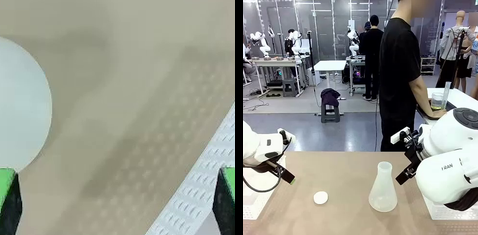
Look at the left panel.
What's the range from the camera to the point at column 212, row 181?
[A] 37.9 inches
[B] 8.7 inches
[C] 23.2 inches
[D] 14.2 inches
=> [B]
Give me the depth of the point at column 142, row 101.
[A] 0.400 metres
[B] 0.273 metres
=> [B]
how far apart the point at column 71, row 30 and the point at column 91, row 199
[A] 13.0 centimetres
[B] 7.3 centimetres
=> [A]
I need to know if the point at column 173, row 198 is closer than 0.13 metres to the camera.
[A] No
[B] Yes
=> [A]
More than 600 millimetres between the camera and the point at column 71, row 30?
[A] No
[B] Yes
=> [A]
